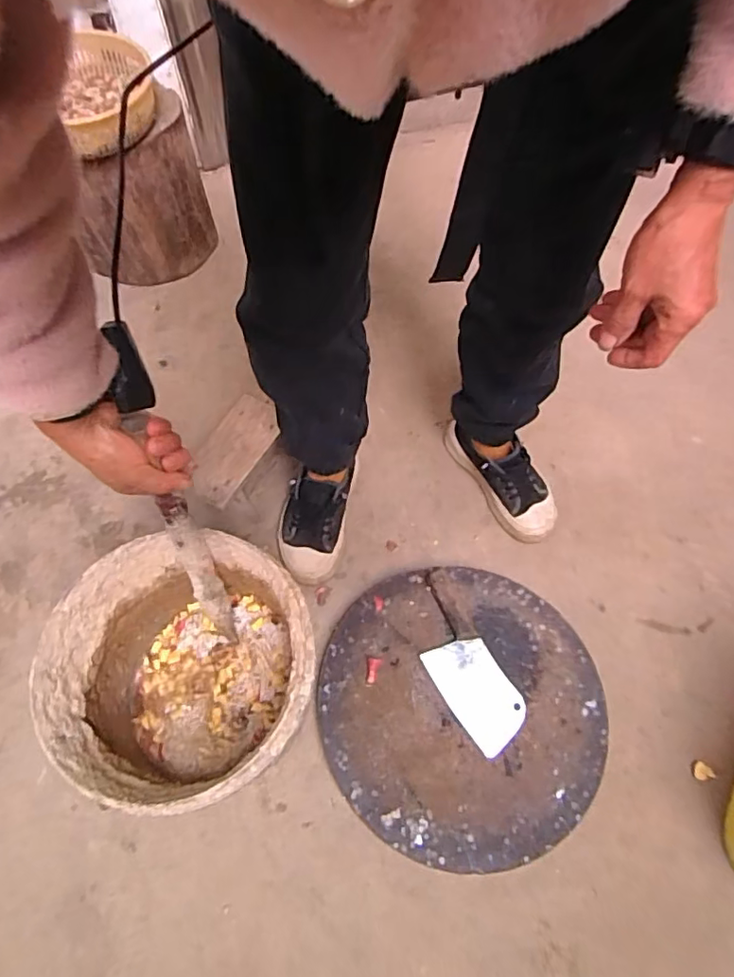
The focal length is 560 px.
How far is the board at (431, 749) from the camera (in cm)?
73.5
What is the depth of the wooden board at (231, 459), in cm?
83.1
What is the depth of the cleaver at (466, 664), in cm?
74.1
